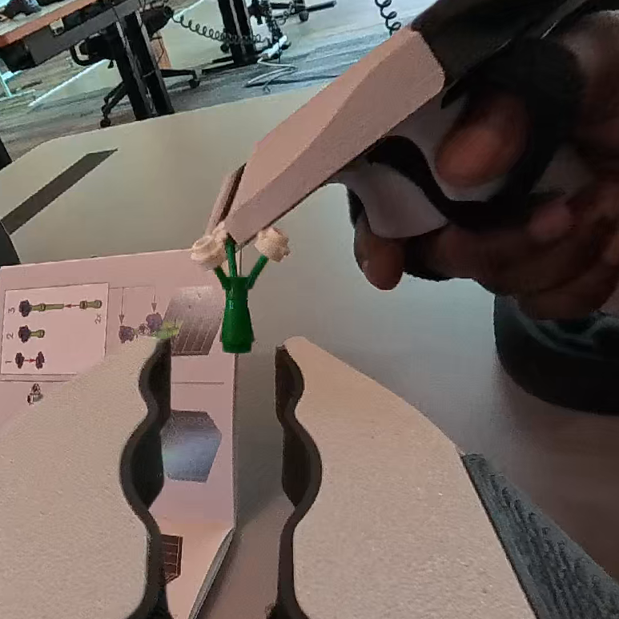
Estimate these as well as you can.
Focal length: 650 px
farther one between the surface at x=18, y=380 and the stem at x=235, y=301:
surface at x=18, y=380
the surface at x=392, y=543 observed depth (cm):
7.8
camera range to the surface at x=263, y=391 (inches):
11.4
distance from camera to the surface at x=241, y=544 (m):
0.215
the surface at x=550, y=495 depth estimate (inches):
8.3
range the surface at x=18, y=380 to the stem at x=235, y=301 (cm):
16.3
